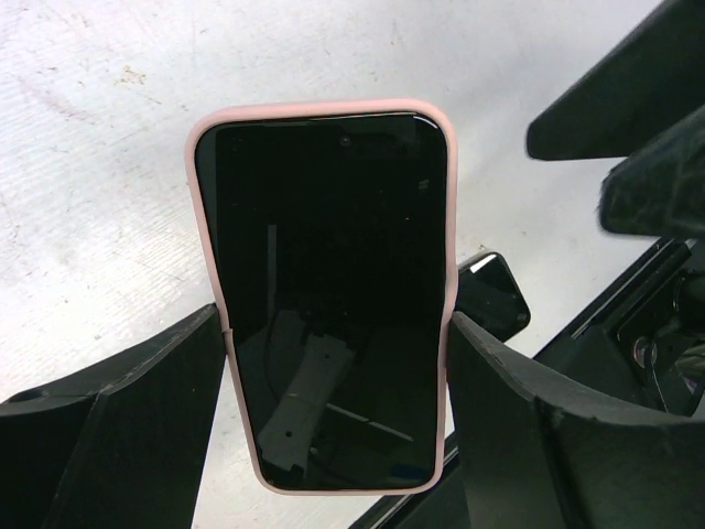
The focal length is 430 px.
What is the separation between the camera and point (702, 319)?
405 millimetres

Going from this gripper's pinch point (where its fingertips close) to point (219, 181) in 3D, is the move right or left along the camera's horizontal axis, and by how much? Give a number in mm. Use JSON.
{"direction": "left", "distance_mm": 32}

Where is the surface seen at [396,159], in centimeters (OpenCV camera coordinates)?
(1.2, -3.0, 11.8)

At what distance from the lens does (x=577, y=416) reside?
0.06 metres

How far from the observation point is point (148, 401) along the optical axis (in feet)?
0.30

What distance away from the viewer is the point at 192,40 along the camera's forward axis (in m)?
0.30

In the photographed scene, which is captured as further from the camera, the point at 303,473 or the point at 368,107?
the point at 303,473

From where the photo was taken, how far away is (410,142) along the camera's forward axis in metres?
0.12

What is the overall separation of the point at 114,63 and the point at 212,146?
0.23 meters

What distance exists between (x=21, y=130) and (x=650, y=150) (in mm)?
325

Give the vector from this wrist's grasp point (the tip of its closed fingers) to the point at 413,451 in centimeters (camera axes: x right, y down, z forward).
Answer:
(2.8, 5.0, 0.9)

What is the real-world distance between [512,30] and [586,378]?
1.068 ft

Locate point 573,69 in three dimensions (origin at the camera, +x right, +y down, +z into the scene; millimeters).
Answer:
(215, -192, 412)

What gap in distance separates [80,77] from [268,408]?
0.26m

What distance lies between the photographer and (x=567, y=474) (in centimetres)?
6.2

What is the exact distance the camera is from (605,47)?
427 millimetres

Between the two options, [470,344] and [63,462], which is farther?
[470,344]

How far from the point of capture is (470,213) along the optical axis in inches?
14.34

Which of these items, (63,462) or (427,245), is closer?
(63,462)

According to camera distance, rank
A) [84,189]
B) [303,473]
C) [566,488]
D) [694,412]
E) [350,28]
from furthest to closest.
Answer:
[694,412] > [350,28] > [84,189] > [303,473] > [566,488]

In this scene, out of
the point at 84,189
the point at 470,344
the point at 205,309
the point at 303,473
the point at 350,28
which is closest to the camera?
the point at 470,344

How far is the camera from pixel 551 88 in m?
0.40

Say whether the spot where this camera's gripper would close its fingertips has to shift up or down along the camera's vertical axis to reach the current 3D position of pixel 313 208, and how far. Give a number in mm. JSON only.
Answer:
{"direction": "up", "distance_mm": 34}

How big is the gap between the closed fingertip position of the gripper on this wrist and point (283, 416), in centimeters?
4.0

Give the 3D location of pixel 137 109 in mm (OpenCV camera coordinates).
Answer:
(-143, -107, 287)

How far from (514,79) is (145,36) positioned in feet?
1.00

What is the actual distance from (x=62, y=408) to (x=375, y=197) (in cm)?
8.7
